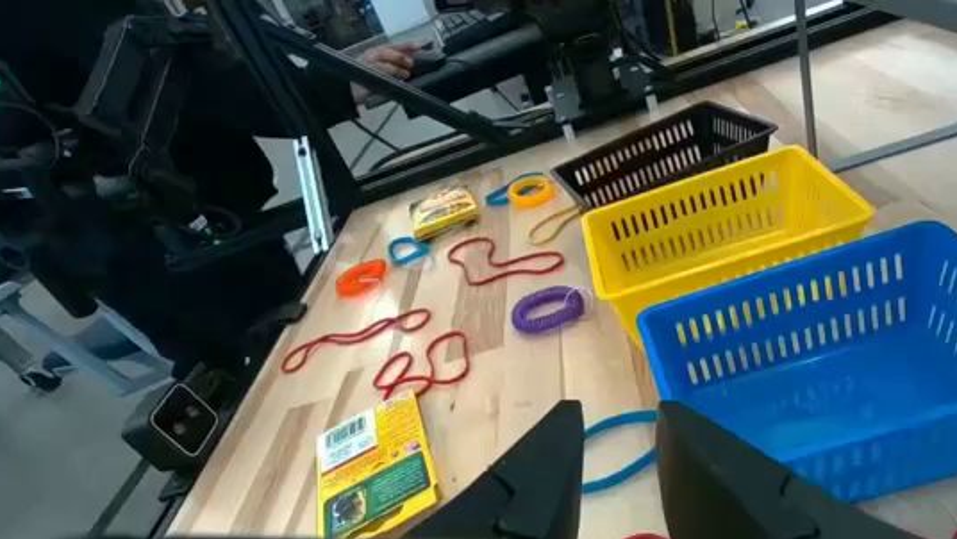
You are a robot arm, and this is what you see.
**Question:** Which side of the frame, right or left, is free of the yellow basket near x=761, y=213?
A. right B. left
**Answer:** B

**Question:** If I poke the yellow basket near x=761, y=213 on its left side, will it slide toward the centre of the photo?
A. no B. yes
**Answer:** A

